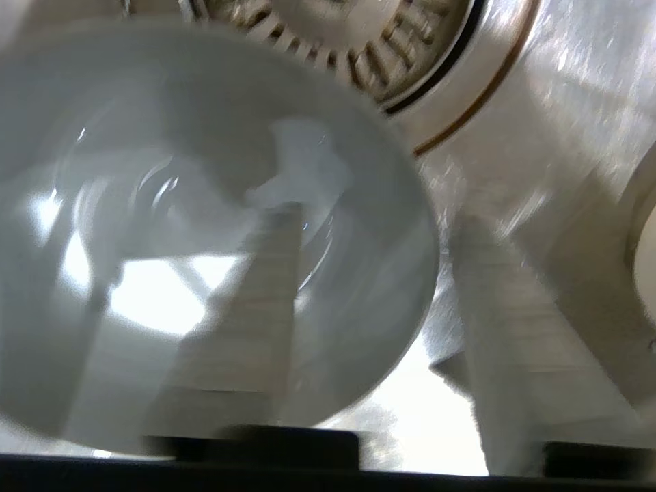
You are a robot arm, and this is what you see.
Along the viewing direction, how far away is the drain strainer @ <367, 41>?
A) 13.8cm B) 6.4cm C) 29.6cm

A

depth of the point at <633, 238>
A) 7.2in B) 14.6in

A

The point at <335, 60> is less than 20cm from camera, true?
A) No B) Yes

B

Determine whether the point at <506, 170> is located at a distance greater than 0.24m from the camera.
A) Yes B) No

B

